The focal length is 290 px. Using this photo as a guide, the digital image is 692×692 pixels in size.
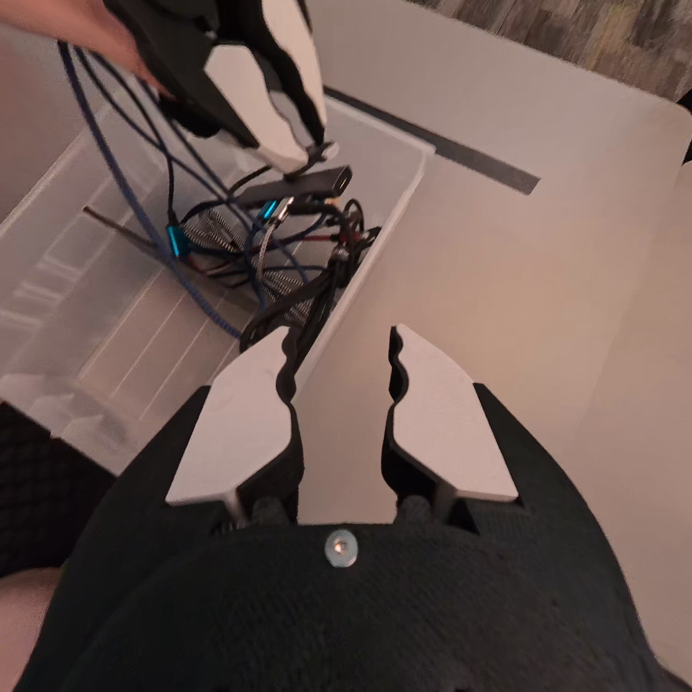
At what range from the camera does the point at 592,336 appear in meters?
0.267

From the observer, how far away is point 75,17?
5.23 inches

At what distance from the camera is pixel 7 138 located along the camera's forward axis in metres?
0.316

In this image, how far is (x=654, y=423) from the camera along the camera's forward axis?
275 millimetres

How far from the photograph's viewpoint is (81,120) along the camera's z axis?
0.320 m

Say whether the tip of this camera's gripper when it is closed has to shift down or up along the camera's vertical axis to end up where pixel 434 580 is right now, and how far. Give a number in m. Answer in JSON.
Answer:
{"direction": "down", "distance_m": 0.044}

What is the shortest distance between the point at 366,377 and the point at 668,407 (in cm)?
29.2

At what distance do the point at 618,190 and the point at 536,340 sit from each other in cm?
18.6

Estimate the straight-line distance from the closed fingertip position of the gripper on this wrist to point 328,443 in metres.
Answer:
0.142

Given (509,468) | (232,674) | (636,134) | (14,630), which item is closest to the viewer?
(232,674)

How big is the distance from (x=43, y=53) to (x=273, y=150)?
0.418m

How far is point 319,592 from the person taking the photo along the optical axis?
0.045 metres

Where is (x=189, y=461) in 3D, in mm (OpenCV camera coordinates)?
(-37, 28, 69)

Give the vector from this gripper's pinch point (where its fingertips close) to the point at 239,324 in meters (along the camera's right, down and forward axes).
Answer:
(-0.099, -0.014, 0.128)

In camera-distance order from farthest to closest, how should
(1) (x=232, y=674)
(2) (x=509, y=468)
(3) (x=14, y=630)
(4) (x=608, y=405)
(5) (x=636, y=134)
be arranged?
(5) (x=636, y=134)
(4) (x=608, y=405)
(3) (x=14, y=630)
(2) (x=509, y=468)
(1) (x=232, y=674)

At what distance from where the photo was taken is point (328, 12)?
346 mm

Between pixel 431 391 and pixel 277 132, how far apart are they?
0.173 meters

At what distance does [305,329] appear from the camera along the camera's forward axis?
185 mm

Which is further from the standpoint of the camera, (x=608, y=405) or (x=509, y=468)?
(x=608, y=405)

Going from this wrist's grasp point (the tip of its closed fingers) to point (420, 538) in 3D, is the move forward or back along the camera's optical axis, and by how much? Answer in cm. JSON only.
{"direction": "back", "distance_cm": 9.4}

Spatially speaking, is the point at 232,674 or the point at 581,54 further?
the point at 581,54

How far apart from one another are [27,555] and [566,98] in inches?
25.78

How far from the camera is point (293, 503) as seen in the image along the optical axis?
23.8 cm

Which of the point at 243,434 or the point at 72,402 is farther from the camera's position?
the point at 72,402

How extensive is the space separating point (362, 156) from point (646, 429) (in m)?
0.354

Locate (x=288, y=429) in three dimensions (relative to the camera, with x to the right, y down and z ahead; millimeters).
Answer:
(-15, 22, 78)

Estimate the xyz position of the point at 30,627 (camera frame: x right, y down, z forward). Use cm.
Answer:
(-21.9, 19.6, 20.2)
